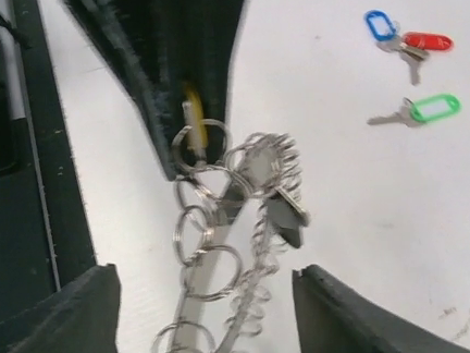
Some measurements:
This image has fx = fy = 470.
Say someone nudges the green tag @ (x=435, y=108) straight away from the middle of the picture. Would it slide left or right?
right
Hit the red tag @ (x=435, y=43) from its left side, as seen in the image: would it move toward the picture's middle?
no
